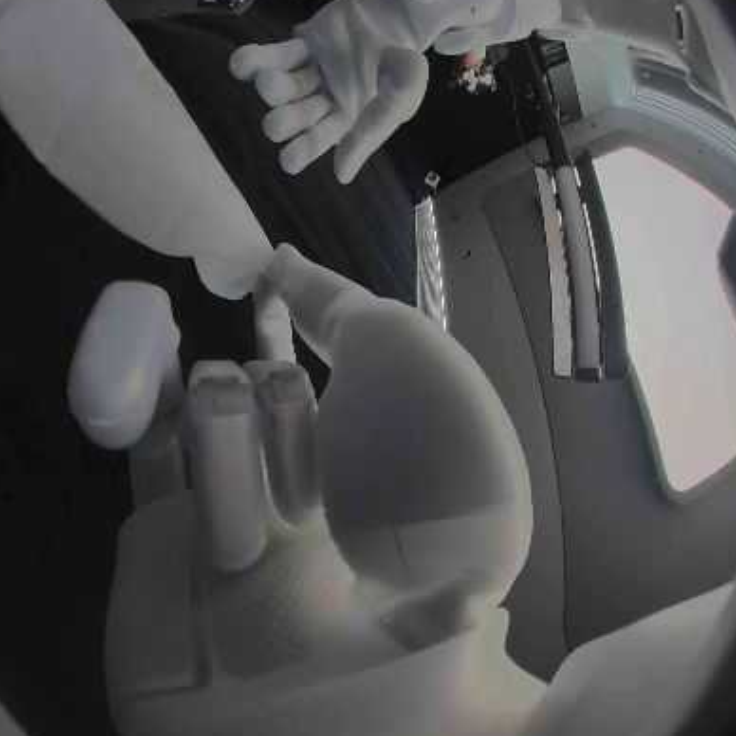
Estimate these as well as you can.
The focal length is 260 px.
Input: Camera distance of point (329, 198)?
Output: ~104.3 cm
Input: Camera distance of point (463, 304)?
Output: ~184.9 cm
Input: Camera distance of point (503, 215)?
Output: ~197.6 cm
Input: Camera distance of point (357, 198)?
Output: ~131.9 cm
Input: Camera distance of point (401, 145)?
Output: ~238.8 cm
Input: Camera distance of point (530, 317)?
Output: ~149.7 cm
